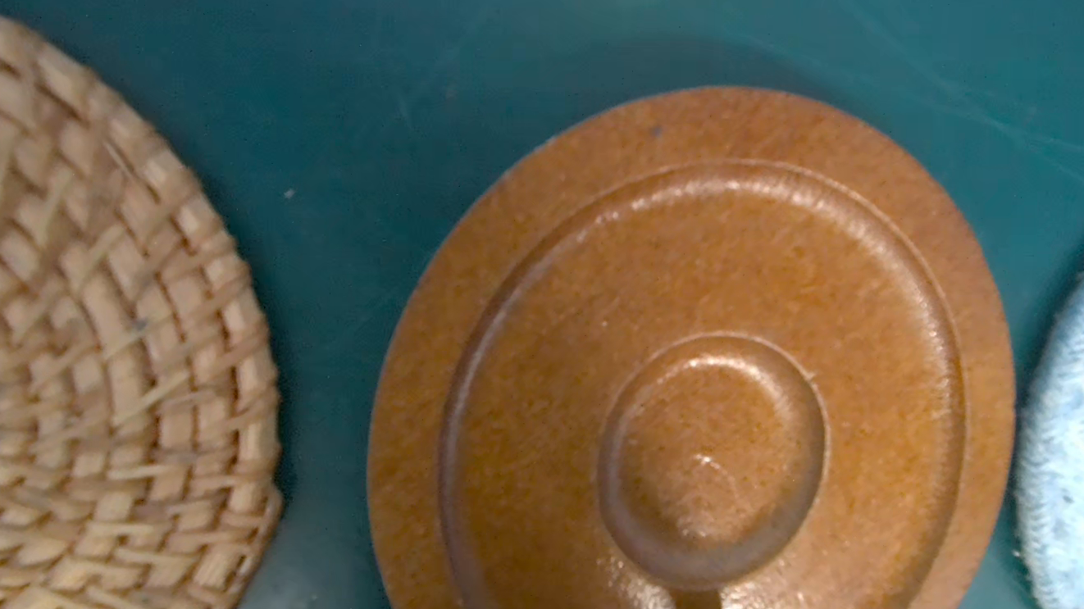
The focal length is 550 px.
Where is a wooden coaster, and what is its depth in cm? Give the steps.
Pixel: (692, 418)
Edges: (371, 438), (1012, 428)
Size in pixels = √((1012 − 371)² + (438 − 428)²) = 641 px
Real size ≈ 10.9 cm
Depth = focal length × real size / size in pixels = 550 × 10.9 / 641 = 9.4 cm
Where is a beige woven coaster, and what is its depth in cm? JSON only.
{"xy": [42, 445], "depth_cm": 7.7}
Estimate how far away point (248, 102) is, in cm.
7.8
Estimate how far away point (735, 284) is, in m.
0.086
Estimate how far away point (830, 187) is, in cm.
8.5
